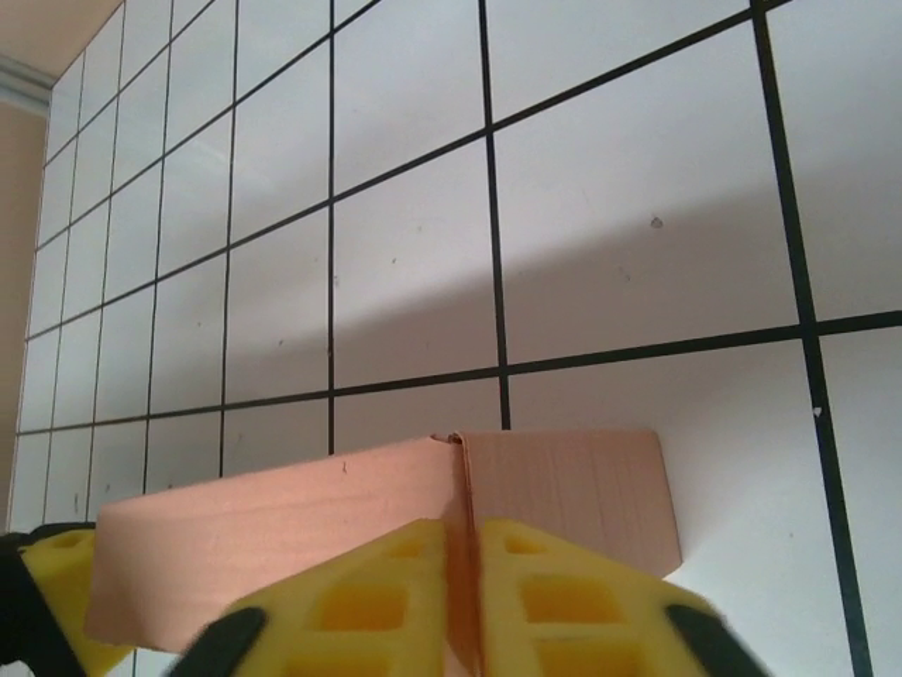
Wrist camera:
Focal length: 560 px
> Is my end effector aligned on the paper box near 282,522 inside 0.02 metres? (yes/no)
no
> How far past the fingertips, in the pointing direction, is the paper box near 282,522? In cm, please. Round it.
2 centimetres
